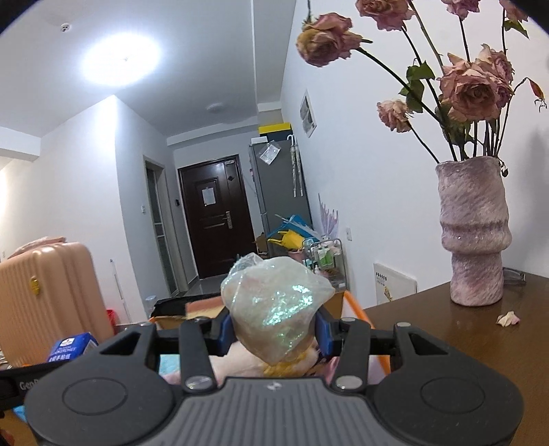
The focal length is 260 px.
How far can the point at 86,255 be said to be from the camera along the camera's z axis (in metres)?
0.39

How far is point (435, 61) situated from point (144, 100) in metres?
3.22

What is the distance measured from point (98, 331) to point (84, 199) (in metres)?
2.65

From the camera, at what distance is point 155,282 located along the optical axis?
9.413 ft

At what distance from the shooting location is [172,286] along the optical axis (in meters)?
3.45

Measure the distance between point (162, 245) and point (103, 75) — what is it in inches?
97.43

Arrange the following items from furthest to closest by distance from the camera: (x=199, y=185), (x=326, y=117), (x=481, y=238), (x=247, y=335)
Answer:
(x=199, y=185)
(x=326, y=117)
(x=481, y=238)
(x=247, y=335)

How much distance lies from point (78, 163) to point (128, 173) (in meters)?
0.67

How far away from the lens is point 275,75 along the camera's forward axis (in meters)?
2.49

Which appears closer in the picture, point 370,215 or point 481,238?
point 481,238

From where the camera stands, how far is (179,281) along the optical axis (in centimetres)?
374.5

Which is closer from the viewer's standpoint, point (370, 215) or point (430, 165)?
point (430, 165)

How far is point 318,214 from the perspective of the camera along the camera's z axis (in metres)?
2.46

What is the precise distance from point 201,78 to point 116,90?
1.02m

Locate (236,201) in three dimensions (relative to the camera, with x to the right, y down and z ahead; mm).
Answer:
(-692, -823, 4455)

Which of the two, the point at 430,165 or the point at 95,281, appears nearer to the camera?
the point at 95,281

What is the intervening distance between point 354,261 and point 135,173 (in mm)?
2667

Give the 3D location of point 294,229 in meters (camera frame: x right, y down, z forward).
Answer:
(0.186, -0.176, 2.460)

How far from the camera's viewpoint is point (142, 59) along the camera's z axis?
170.7 cm

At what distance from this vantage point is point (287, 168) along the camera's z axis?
2.79 metres

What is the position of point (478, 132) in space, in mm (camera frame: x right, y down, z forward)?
(328, -186, 281)

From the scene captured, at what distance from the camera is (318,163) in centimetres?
203.6

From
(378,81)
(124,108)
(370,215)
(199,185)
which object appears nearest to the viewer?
(378,81)
